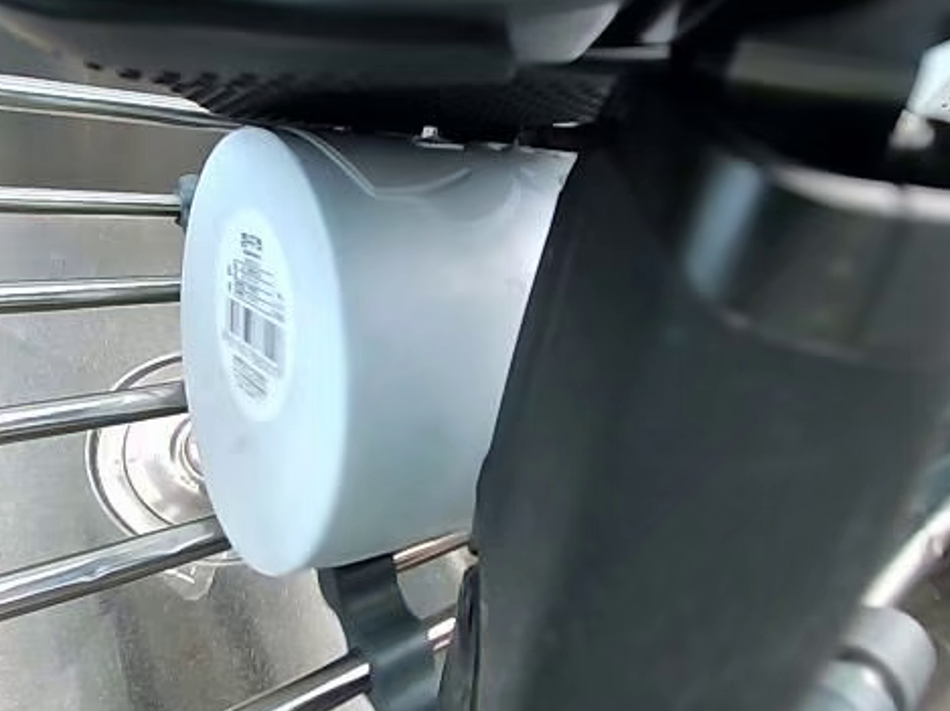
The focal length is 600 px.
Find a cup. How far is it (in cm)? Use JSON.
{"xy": [375, 383], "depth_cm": 7.4}
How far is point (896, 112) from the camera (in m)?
0.048
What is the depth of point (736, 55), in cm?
4.9
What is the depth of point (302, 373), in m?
0.078
